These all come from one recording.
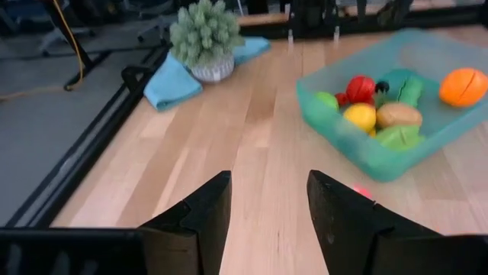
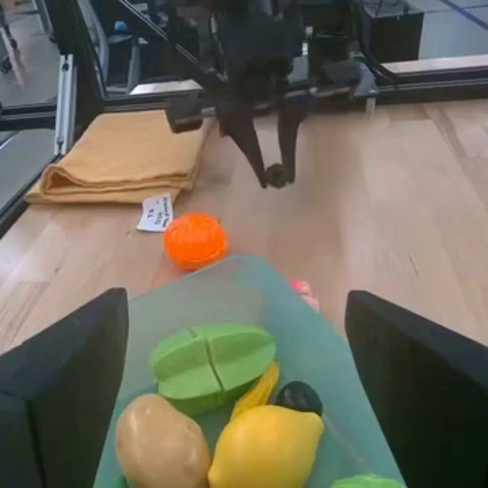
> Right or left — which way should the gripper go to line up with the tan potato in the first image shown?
right
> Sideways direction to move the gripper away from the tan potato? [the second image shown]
right
